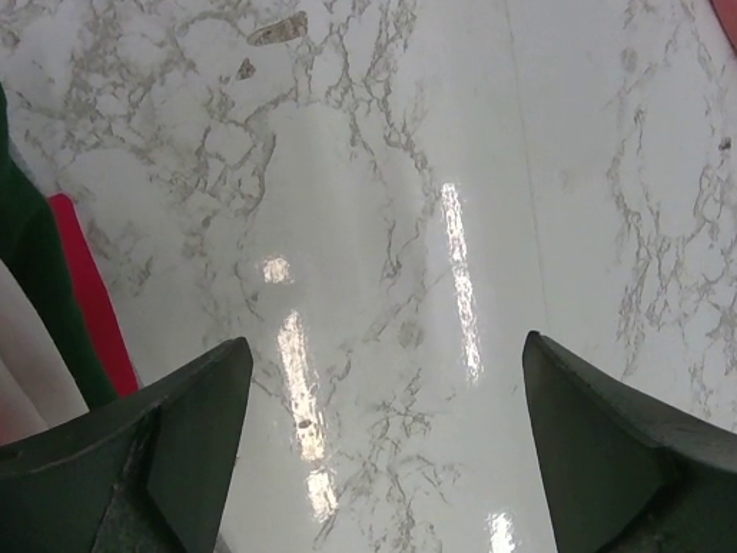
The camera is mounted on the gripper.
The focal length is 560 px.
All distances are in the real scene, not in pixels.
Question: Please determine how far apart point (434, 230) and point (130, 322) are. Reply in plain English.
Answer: The straight-line distance between point (434, 230) and point (130, 322) is 12.9 centimetres.

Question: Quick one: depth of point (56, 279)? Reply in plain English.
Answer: The distance from the camera to point (56, 279) is 15.2 centimetres.

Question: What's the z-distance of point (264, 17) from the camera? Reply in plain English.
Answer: Point (264, 17) lies at roughly 21.3 centimetres from the camera.

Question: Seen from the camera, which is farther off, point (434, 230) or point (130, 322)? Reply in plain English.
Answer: Comparing point (130, 322) and point (434, 230), the more distant object is point (434, 230).

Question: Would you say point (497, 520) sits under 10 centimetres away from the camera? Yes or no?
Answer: no

